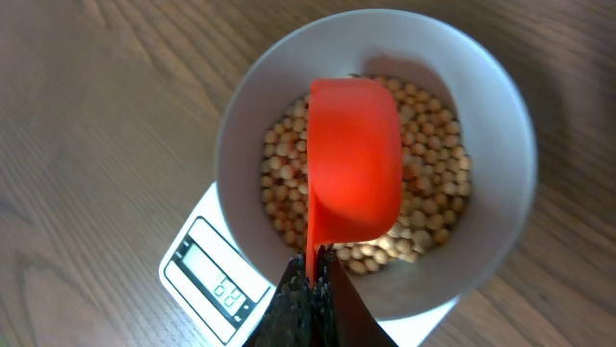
With fingers that open to 1.3 cm, is the orange scoop seen at 353,123 too wide for the gripper to close around it? -> Yes
is the scale seen at 215,284 left or right of the orange scoop seen at 353,123 in this picture? -> left
So to get the scale seen at 215,284 to the bowl seen at 392,42, are we moving it closer to the camera or farther from the camera? -> closer
The bowl seen at 392,42 is the target. Which way does the scale seen at 215,284 have to move in the image to reach it, right or left? -> right
The orange scoop seen at 353,123 is fixed. To meet it, should the scale seen at 215,284 go farther from the camera or closer to the camera? Reply with one of those two words. -> closer
